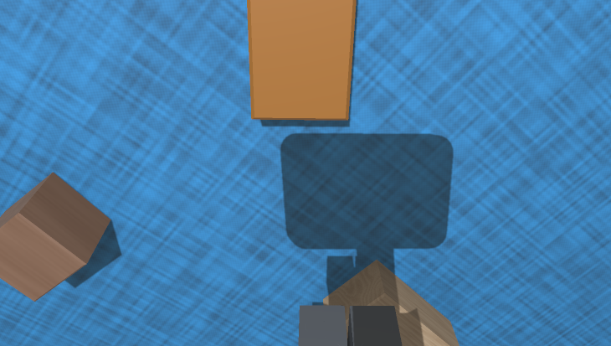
Measured from the camera, the block near (413, 312) is 24 centimetres away.
From the look of it, the cube near (42, 238) is 20 centimetres from the camera.
The offset in depth of point (403, 236) relative to point (212, 42) is 5 centimetres.
The depth of point (332, 52) is 18 centimetres.
The depth at point (89, 3) is 19 centimetres.
